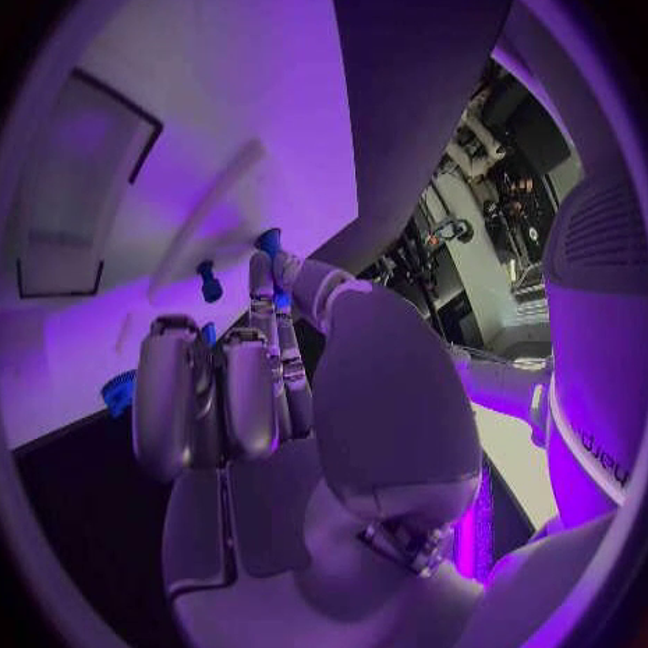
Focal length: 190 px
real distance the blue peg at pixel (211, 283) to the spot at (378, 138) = 15.3 cm
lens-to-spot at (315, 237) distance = 20.5 cm
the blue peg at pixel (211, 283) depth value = 11.2 cm
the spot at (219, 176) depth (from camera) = 7.3 cm
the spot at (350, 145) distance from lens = 11.1 cm
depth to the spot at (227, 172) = 7.5 cm
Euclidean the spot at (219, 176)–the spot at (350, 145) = 9.1 cm
